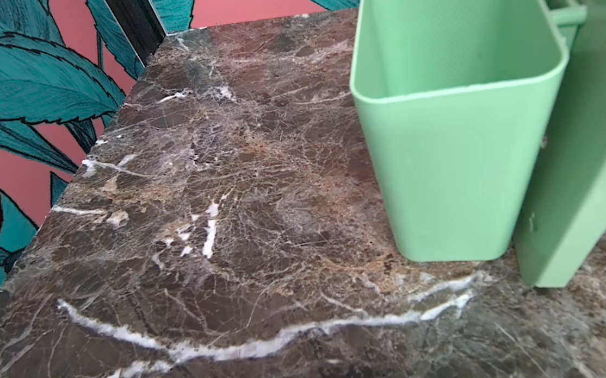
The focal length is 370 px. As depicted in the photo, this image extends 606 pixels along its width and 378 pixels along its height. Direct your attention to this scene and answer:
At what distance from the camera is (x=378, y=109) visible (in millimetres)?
110

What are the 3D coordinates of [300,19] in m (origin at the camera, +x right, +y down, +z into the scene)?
(-0.001, -0.159, 0.374)

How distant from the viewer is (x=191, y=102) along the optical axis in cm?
32.5

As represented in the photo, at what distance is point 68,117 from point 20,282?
17.9 centimetres

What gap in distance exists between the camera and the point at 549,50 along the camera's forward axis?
0.335ft

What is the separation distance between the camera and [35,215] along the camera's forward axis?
333mm

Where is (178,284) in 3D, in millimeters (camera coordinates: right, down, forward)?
(-69, 50, 211)

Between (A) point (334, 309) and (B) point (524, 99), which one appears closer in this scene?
(B) point (524, 99)

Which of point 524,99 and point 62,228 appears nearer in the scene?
point 524,99

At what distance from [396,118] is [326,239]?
107mm

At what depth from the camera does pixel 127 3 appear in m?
0.42

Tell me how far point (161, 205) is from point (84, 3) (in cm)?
26.4

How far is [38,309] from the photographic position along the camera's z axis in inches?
8.84

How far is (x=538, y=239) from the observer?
0.466ft

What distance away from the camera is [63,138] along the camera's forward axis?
1.188ft

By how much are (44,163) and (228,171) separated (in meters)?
0.19

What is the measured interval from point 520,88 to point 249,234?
0.16 meters

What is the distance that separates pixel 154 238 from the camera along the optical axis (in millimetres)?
238

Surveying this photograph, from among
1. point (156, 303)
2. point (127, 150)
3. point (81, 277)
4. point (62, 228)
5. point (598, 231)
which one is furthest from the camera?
point (127, 150)

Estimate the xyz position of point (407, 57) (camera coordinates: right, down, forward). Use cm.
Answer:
(5.4, -6.2, 18.4)

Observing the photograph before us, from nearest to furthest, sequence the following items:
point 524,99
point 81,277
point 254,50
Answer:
point 524,99 < point 81,277 < point 254,50

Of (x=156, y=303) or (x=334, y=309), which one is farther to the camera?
(x=156, y=303)

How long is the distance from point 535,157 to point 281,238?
13.8 cm
